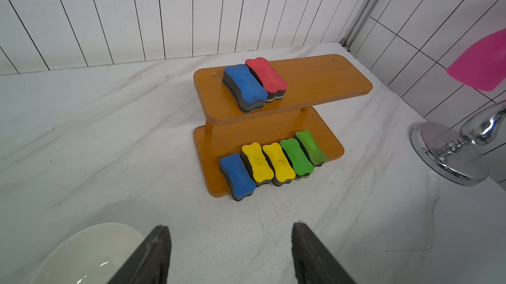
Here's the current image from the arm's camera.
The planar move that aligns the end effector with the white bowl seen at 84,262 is 0.171 metres to the left and 0.172 metres down.
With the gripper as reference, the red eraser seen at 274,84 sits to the right.
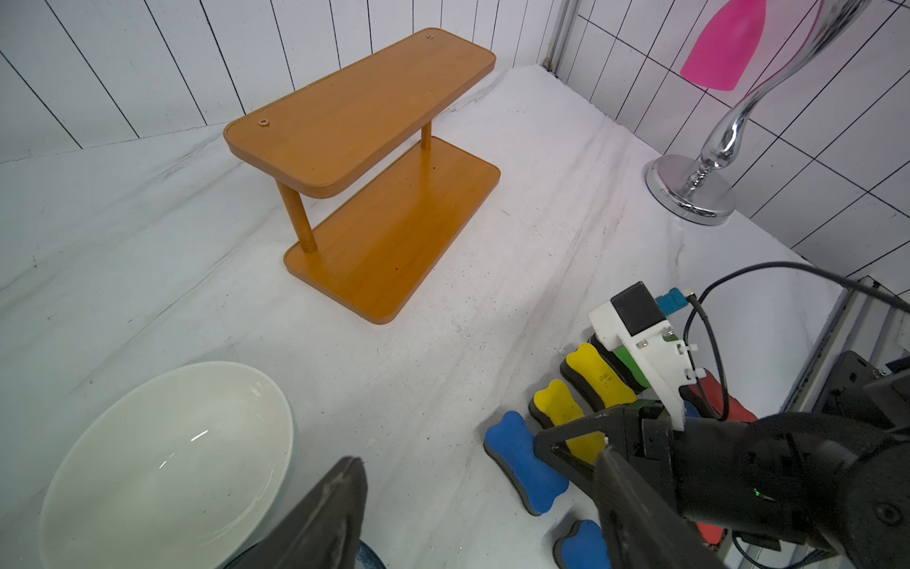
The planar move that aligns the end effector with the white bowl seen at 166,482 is 0.220 metres to the left and 0.134 metres down.
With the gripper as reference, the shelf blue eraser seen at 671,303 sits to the right.
